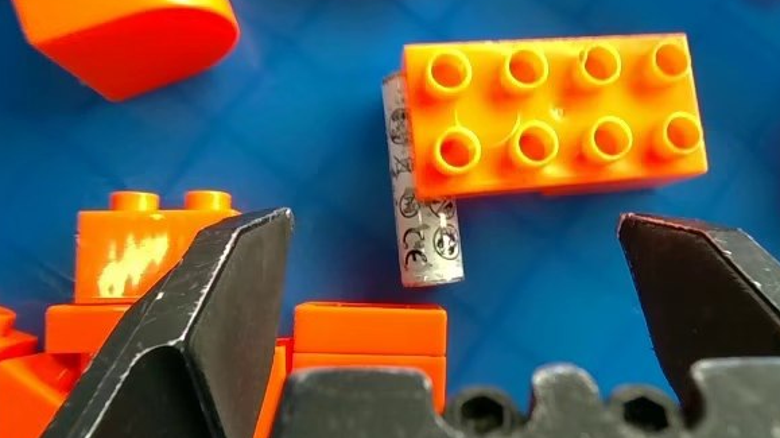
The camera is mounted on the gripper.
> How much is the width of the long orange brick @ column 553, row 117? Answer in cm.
2.9 centimeters
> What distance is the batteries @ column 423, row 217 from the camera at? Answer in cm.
10.4 centimeters
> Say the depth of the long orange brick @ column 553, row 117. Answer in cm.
10.0 centimeters
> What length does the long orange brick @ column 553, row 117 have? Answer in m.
0.056 meters
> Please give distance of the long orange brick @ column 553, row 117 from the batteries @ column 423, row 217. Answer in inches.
1.2 inches
